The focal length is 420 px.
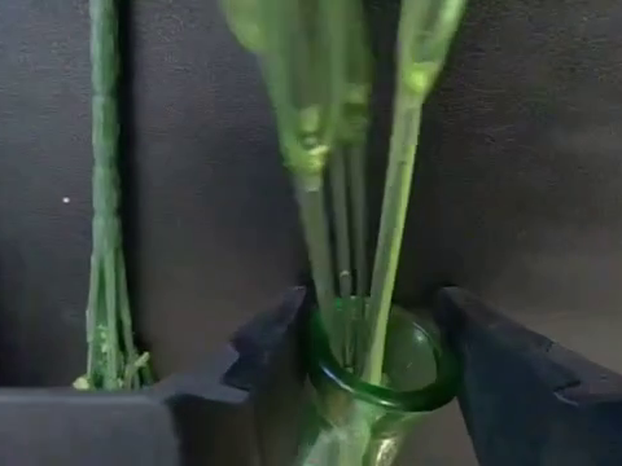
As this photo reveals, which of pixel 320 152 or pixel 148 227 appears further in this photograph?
pixel 148 227

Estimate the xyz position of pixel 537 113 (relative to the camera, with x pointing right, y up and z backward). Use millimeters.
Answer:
(45, 24, -80)

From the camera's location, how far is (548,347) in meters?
0.069

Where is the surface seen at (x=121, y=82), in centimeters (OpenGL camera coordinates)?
(-4.2, 3.4, -9.7)

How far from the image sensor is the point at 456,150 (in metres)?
0.087

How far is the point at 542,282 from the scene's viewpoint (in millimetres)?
96

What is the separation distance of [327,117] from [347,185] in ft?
0.053

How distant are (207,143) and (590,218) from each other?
87mm

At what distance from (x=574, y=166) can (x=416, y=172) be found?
3.3cm

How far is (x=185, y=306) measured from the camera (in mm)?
123

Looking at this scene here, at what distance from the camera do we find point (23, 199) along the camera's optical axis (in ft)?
0.387

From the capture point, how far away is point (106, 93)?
97 mm

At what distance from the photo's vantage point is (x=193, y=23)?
0.087m

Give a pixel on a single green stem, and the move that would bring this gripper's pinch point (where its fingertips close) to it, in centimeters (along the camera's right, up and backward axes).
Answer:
(101, 207), offset (-7.1, 2.6, -0.2)

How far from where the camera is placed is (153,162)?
104 millimetres

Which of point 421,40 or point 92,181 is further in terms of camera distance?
point 92,181

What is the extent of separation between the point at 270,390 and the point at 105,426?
0.108 feet

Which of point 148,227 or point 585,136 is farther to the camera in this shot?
point 148,227
